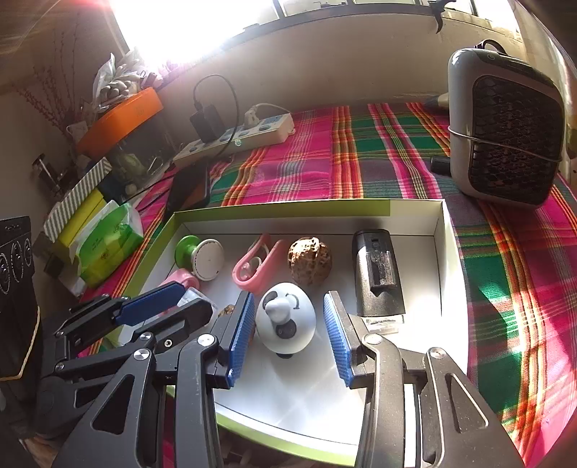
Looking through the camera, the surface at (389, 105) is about 32.7 cm away.
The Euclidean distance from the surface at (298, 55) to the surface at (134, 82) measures 37.8 cm.
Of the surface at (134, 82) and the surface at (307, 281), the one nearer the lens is the surface at (307, 281).
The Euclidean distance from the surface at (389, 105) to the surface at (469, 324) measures 39.4 cm.
